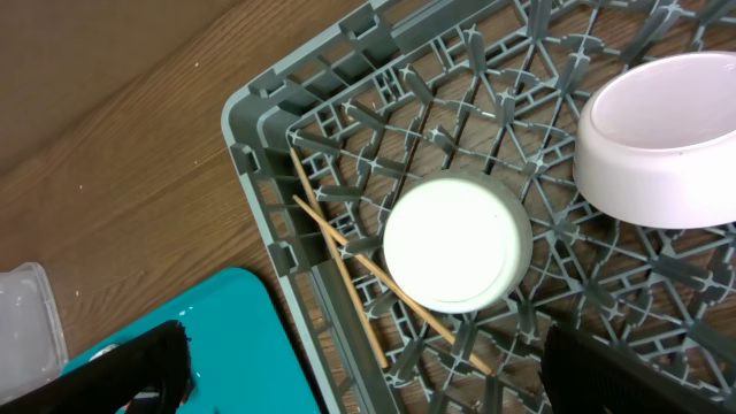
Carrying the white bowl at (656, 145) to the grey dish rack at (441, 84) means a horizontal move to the left in the frame.
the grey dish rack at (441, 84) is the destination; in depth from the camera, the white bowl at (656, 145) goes farther
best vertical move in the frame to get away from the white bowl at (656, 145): down
